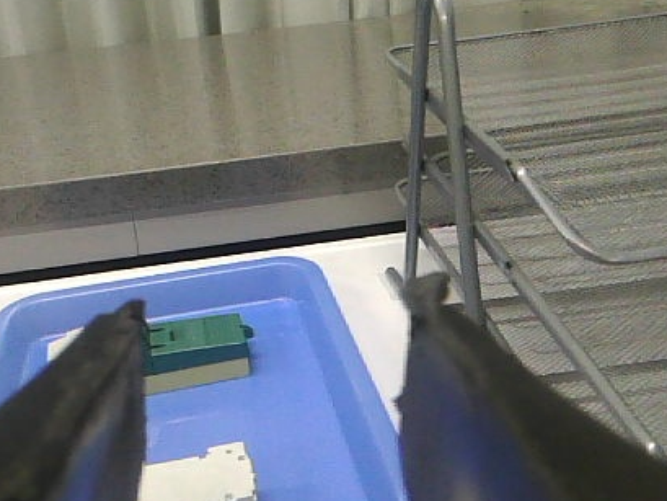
Operator: How far apart, point to point, are the surface at 547,469 and the surface at 317,452?
A) 92.8 centimeters
B) 20.6 centimeters
C) 43.8 centimeters
Robot: C)
Operator: Is the surface at 547,469 set back farther from the camera than the surface at 250,379?
A) Yes
B) No
Robot: B)
Operator: Give the 3D distance separating the surface at 348,323 and the surface at 250,379.
A) 19.3 centimeters
B) 10.2 centimeters
Robot: B)
Operator: How much distance lies between the surface at 653,322 and the surface at 97,426, point to point?
A) 25.6 centimeters
B) 55.4 centimeters
Robot: B)
Operator: Let me know the depth of the surface at 348,323.
A) 63.8 centimeters
B) 32.8 centimeters
Robot: A)
Operator: What's the range from the camera to the surface at 97,426?
A) 9.0 centimeters
B) 19.5 centimeters
C) 4.2 centimeters
D) 1.9 centimeters
Robot: A)
Operator: Is the surface at 317,452 more remote from the camera than the surface at 653,322?
A) No
B) Yes
Robot: A)
Operator: distance camera the surface at 636,353
A) 107.4 centimeters
B) 55.8 centimeters
Robot: B)
